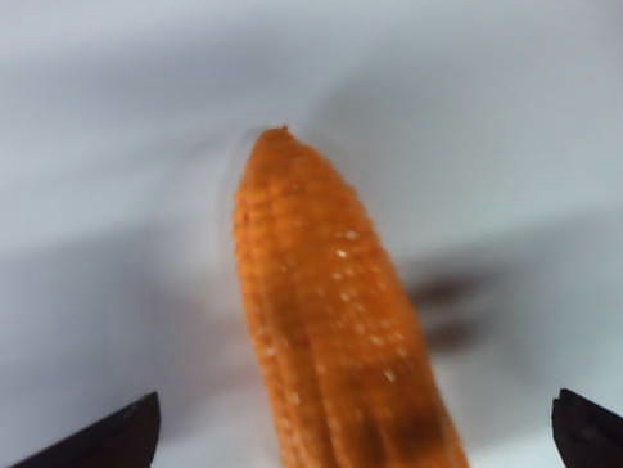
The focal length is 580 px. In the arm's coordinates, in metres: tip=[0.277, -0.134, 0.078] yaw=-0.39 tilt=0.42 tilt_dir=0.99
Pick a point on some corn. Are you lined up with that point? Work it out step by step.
Corn: pixel (337, 370)
Where the gripper would land: (358, 412)
Error right in the image ≈ -0.005 m
Error up in the image ≈ 0.010 m
Image right, in the arm's axes = (cos(yaw), sin(yaw)) = (cos(-0.39), sin(-0.39)) = (0.925, -0.380)
Image up, in the arm's axes = (-sin(yaw), cos(yaw)) = (0.380, 0.925)
Move = error right × image right + error up × image up = -0.005 × (0.925, -0.380) + 0.010 × (0.380, 0.925) = (-0.001, 0.011) m
Goal = tip + move = (0.277, -0.134) + (-0.001, 0.011) = (0.276, -0.123) m
Distance to move = √((-0.001)² + 0.011²) = 0.011 m
Lined up (within 0.02 m)? 0.011 < 0.02, so yes
